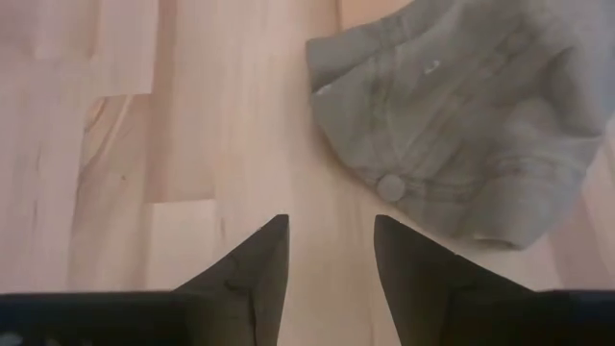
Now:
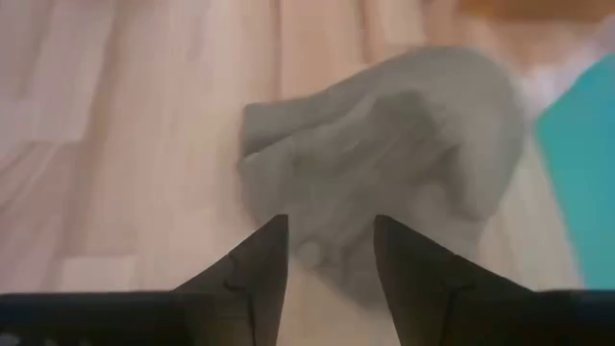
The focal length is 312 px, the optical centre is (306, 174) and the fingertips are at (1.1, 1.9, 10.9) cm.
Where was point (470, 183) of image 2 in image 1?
[583, 93]
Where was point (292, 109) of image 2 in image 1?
[358, 35]
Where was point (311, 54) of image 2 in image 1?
out of view
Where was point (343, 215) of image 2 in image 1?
[425, 145]
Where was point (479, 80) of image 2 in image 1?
out of view
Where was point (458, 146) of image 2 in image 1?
[569, 50]
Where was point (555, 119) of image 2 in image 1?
out of view
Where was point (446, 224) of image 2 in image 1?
[552, 142]
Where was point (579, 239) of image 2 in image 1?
out of view
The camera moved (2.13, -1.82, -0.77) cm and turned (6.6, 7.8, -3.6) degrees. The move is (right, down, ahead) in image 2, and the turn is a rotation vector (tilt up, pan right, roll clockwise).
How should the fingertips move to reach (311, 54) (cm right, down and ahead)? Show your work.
Match in image 1: out of view, so can't triangulate
Estimated depth: about 26.5 cm
Right of the camera = (x - centre x) * depth / focal length = (311 - 306) * 26.5 / 312 = 0.4 cm
Down from the camera = (y - centre y) * depth / focal length = (54 - 174) * 26.5 / 312 = -10.2 cm
Offset = (right, down, depth) - fingertips = (0.4, -10.2, 26.5) - (1.1, 1.9, 10.9) = (-0.7, -12.1, 15.6) cm
If I closed now, would that point be between the fingertips? no
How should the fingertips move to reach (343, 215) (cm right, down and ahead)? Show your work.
Match in image 1: (425, 145)
Lens distortion: small
With the camera's turn undone = (425, 145) rotated by (-6.6, -7.8, 3.6) degrees = (379, 187)
Disparity in x = 379 - 343 = 36 px
Pixels from centre = 379 - 306 = 73 px
Depth = (focal length * move right - pixels from centre * move ahead) / disparity = (312 * 2.13 - 73 * (-0.77)) / 36 = (664.56 - (-56.21)) / 36 = 720.77 / 36 = 20.0 cm
Right of the camera = (x - centre x) * depth / focal length = (343 - 306) * 20.0 / 312 = 2.4 cm
Down from the camera = (y - centre y) * depth / focal length = (215 - 174) * 20.0 / 312 = 2.6 cm
Offset = (right, down, depth) - fingertips = (2.4, 2.6, 20.0) - (1.1, 1.9, 10.9) = (1.3, 0.7, 9.1) cm
If I closed now, would that point be between the fingertips? no
